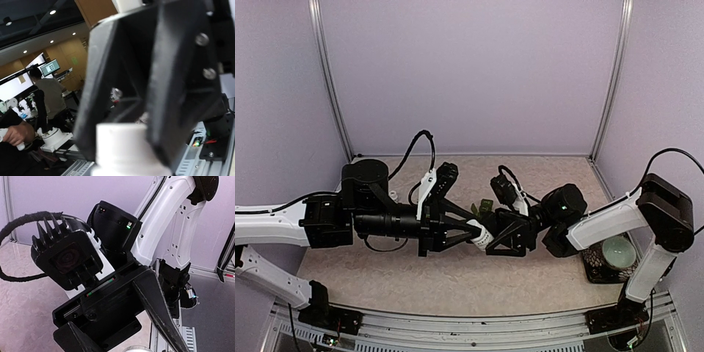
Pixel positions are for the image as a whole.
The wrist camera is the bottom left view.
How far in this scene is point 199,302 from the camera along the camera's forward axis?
551 millimetres

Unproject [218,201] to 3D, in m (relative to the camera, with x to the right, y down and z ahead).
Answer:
(0.366, -0.238, 0.549)

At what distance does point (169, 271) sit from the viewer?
463mm

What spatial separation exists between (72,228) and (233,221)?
68.8 cm

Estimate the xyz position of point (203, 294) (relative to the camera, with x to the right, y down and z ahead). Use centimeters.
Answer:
(31.0, 10.9, 58.5)

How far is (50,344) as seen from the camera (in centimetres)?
38.8

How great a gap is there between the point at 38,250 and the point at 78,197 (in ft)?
2.101

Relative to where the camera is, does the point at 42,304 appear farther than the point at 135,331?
Yes

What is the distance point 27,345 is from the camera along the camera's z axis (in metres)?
0.376

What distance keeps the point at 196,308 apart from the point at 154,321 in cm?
47.8

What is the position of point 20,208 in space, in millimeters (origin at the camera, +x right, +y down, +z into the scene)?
(-468, -268, 741)

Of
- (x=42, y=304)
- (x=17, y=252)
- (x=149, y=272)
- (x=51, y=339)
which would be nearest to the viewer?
(x=149, y=272)

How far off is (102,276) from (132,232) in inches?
3.45

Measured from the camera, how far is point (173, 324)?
0.113 meters

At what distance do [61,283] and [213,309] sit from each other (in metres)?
0.565

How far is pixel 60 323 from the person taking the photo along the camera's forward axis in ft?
0.491

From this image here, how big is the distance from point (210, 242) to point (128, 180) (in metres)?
0.403

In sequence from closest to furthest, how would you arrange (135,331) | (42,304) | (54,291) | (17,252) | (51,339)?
(135,331) < (51,339) < (42,304) < (54,291) < (17,252)

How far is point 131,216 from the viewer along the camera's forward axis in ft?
0.711

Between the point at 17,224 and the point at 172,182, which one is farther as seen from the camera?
the point at 172,182

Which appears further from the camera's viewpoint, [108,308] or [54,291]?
[54,291]

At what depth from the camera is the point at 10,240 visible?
80.7 centimetres

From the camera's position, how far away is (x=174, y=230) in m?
0.391
